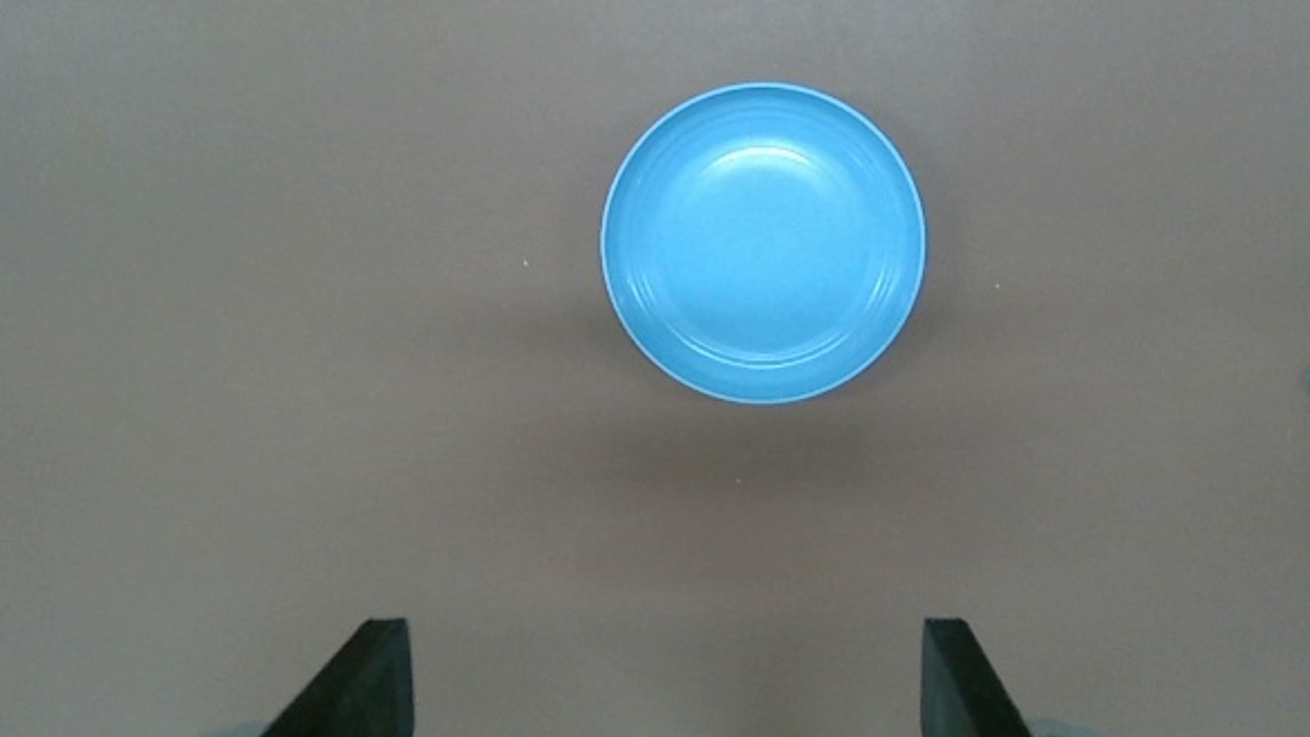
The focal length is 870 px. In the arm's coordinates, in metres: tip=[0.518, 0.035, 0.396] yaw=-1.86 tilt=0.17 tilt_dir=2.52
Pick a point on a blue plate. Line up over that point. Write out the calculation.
Blue plate: pixel (764, 227)
Spot straight below the gripper: (740, 254)
Gap right in the image ≈ 0.016 m
Gap up in the image ≈ 0.017 m
Image right, in the arm's axes = (cos(yaw), sin(yaw)) = (cos(-1.86), sin(-1.86)) = (-0.285, -0.958)
Image up, in the arm's axes = (-sin(yaw), cos(yaw)) = (0.958, -0.285)
Move = gap right * image right + gap up * image up = 0.016 * (-0.285, -0.958) + 0.017 * (0.958, -0.285) = (0.012, -0.020) m
New position = tip + move = (0.518, 0.035) + (0.012, -0.020) = (0.530, 0.015) m
Length of the move = sqrt(0.012^2 + (-0.020)^2) = 0.023 m
Lined up to begin with (within 0.02 m)? 0.023 >= 0.02, so no
